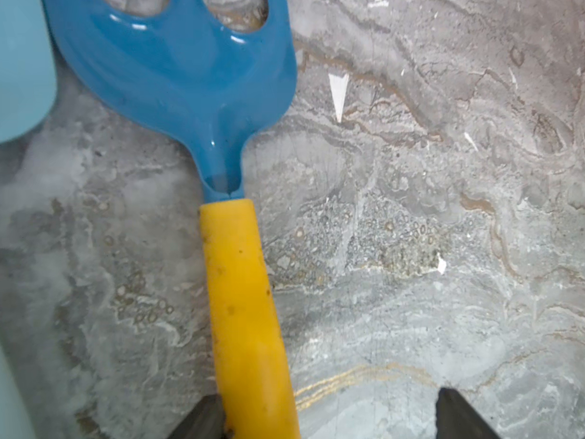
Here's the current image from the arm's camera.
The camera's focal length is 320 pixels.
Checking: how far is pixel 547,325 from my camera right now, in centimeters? 19.1
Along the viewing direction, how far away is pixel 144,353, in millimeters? 106
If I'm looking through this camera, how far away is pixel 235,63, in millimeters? 109
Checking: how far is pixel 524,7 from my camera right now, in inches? 7.0
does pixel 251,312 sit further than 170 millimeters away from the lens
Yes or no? no
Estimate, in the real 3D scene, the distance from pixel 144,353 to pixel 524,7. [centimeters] 25.3
